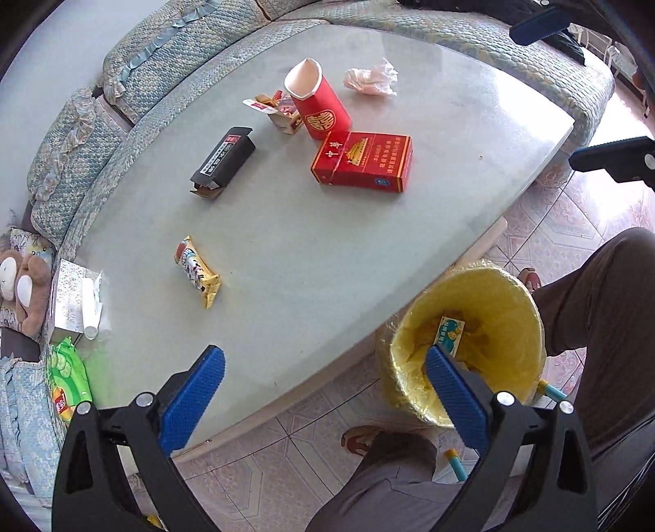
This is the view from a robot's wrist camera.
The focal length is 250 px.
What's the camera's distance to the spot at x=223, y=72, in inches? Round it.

25 inches.

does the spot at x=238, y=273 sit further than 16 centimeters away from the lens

Yes.

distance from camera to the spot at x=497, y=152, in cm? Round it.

19 centimeters.

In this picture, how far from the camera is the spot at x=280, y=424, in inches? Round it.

25 inches.

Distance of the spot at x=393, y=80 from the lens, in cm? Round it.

25 centimeters.

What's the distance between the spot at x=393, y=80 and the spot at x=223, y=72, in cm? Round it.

77 centimeters.

